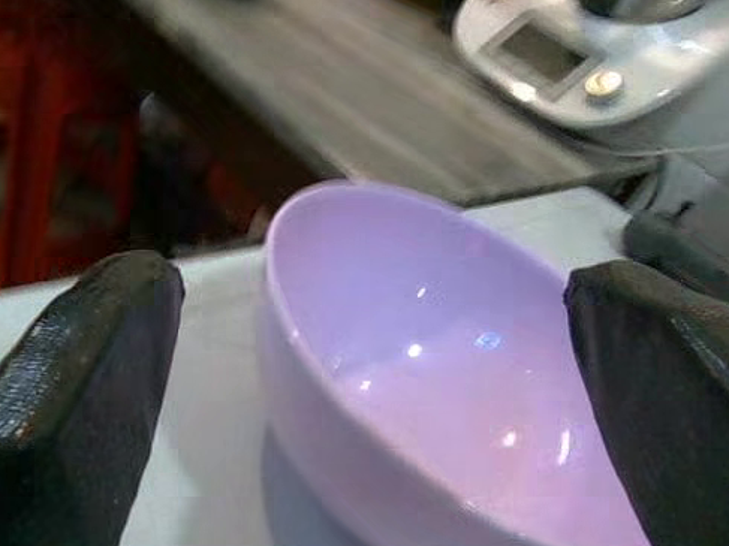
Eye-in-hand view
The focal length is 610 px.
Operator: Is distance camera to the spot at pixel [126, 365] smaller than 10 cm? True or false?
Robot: True
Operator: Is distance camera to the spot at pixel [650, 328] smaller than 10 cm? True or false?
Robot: True
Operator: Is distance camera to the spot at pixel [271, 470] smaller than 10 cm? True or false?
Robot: False
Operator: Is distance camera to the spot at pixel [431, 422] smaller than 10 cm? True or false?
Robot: False
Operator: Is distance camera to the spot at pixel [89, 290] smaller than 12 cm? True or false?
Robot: True
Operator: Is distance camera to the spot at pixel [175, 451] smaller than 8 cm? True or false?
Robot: False
